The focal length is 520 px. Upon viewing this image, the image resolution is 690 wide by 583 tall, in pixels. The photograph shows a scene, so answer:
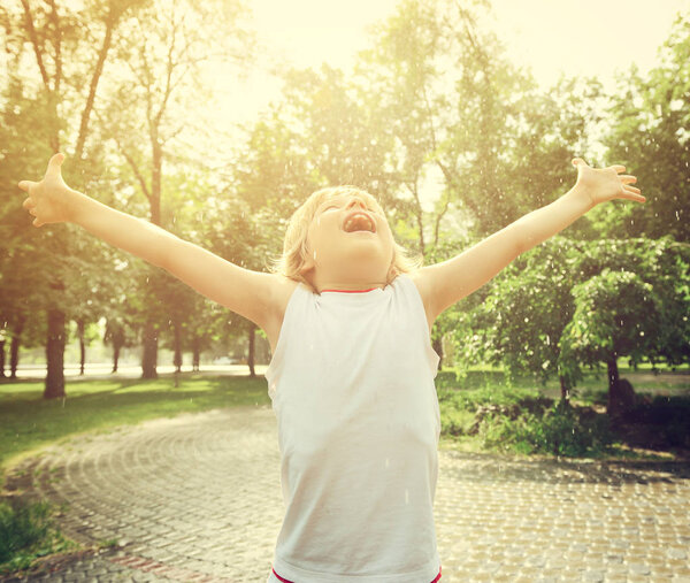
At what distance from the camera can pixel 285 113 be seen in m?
23.5

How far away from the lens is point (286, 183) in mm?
22234

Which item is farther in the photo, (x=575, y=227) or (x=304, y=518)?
(x=575, y=227)

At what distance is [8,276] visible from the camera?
5027 mm

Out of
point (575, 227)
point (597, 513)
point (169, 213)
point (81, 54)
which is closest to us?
point (597, 513)

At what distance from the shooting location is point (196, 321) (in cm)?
2559

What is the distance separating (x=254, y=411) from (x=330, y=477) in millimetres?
14738

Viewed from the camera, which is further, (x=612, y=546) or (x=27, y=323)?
(x=27, y=323)

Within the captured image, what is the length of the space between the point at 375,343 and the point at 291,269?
0.57 metres

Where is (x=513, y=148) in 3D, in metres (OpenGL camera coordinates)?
(5.05, 4.28, -15.51)

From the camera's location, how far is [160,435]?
452 inches

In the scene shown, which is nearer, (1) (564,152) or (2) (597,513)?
(2) (597,513)

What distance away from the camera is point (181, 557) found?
4.75 m

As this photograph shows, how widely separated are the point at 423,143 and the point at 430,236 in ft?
41.6

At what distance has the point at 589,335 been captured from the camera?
7.66 m

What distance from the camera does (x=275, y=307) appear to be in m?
1.80

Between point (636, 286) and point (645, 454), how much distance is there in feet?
8.86

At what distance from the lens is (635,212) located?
1257cm

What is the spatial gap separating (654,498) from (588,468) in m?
1.48

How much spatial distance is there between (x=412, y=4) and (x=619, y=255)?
12226 millimetres

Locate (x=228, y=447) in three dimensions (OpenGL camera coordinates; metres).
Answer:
(-2.25, -3.01, -9.96)

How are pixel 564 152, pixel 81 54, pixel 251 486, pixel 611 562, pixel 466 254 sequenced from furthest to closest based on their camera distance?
pixel 564 152, pixel 81 54, pixel 251 486, pixel 611 562, pixel 466 254

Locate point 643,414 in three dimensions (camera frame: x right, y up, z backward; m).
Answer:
(5.96, -2.46, -10.33)
